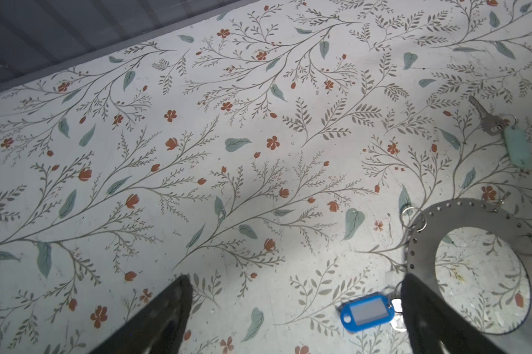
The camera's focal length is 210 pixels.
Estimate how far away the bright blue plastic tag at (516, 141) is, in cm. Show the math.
Actual size ≈ 4.8 cm
Edges: (512, 125), (523, 168)
Size in the image = sqrt((523 - 512)^2 + (168 - 125)^2) = 44 px
Distance from the camera = focal length * actual size / size in the image = 210 * 4.8 / 44 = 22.9 cm
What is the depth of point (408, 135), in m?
0.25
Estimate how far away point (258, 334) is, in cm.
19.4
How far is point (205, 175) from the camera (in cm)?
24.8
